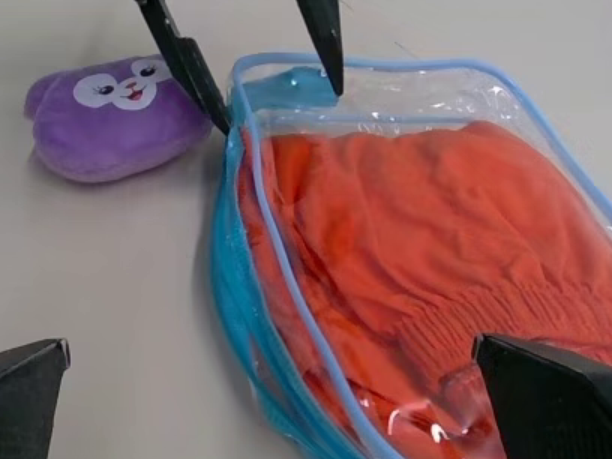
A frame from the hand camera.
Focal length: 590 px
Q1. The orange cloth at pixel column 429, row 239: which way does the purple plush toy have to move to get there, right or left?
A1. Right.

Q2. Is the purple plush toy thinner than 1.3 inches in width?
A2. No.

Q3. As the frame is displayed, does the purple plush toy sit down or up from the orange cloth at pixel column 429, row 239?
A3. Up.

